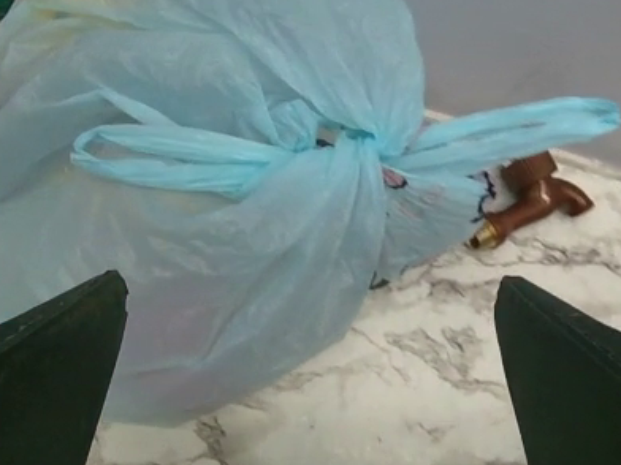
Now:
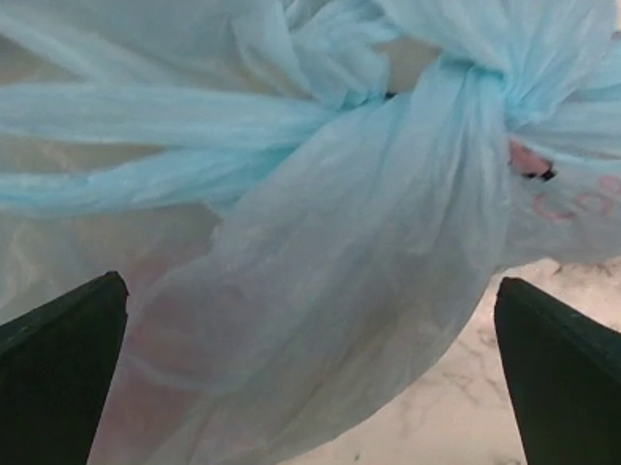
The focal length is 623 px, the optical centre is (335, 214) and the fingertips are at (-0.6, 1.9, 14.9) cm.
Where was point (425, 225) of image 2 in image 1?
[345, 208]
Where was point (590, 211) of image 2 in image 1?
[429, 204]
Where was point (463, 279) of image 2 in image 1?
[367, 244]
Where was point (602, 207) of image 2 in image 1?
[435, 200]
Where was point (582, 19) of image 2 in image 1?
[407, 108]
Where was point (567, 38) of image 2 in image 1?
[402, 116]
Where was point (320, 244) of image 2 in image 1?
[289, 215]
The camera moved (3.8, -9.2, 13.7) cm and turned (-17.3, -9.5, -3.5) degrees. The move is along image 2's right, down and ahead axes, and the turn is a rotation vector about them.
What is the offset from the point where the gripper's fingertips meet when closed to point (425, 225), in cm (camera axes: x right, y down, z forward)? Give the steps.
In image 1: (345, 208)
Lens distortion: small
With the camera's turn undone = (345, 208) rotated by (17.3, 9.5, 3.5) degrees = (460, 15)
Disparity in y = 15 - 225 = -210 px
Pixels from centre = 15 - 214 = -199 px
Depth = (focal length * move down - pixels from centre * move ahead) / disparity = (623 * (-9.2) - (-199) * 13.7) / (-210) = (-5731.6 - (-2726.3)) / (-210) = -3005.3 / (-210) = 14.3 cm
Right of the camera = (x - centre x) * depth / focal length = (425 - 335) * 14.3 / 623 = 2.1 cm
Down from the camera = (y - centre y) * depth / focal length = (225 - 214) * 14.3 / 623 = 0.3 cm
From the fingertips = (right, down, depth) - fingertips = (2.1, 0.3, 14.3) - (-0.6, 1.9, 14.9) = (2.7, -1.6, -0.6) cm
Would the fingertips close on that exact spot? maybe
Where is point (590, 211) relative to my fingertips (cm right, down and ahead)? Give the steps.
In image 1: (429, 204)
Lens distortion: small
With the camera's turn undone = (429, 204) rotated by (17.3, 9.5, 3.5) degrees = (554, 14)
Disparity in y = 14 - 211 = -197 px
Pixels from centre = 14 - 214 = -200 px
Depth = (focal length * move down - pixels from centre * move ahead) / disparity = (623 * (-9.2) - (-200) * 13.7) / (-197) = (-5731.6 - (-2740)) / (-197) = -2991.6 / (-197) = 15.2 cm
Right of the camera = (x - centre x) * depth / focal length = (590 - 335) * 15.2 / 623 = 6.2 cm
Down from the camera = (y - centre y) * depth / focal length = (211 - 214) * 15.2 / 623 = -0.1 cm
From the fingertips = (right, down, depth) - fingertips = (6.2, -0.1, 15.2) - (-0.6, 1.9, 14.9) = (6.8, -2.0, 0.3) cm
Would the fingertips close on that exact spot? no
